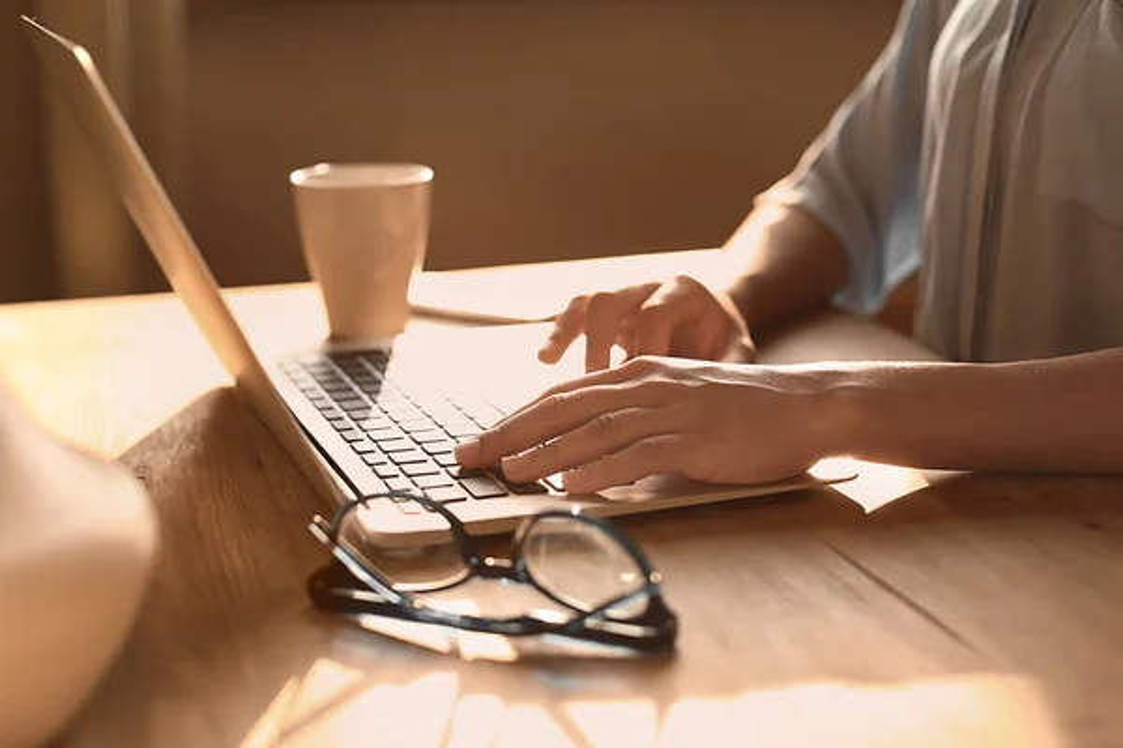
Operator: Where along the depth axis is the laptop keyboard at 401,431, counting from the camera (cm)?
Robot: The camera is 107.0 centimeters from the laptop keyboard at 401,431.
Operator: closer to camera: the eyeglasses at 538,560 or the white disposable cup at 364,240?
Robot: The eyeglasses is the nearer one.
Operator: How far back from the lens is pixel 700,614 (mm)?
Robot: That's 899 millimeters.
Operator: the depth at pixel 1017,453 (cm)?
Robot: 105.1 centimeters or so.
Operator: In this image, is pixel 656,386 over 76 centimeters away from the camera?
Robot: yes
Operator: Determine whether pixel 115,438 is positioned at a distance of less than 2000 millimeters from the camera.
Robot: yes
